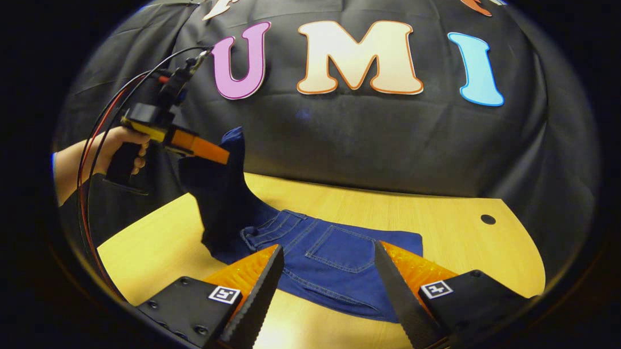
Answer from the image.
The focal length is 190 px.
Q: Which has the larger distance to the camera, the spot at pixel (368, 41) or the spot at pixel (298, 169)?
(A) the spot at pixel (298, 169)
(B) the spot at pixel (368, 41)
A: A
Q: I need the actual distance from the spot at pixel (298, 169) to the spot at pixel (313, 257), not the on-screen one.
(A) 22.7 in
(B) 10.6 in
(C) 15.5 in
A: C
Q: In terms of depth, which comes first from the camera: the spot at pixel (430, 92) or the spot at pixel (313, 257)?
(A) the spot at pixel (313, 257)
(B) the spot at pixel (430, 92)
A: A
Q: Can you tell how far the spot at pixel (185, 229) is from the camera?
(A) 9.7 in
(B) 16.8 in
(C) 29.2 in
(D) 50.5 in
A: B
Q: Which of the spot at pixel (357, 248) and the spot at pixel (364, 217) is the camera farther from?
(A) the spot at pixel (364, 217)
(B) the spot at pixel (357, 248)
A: A
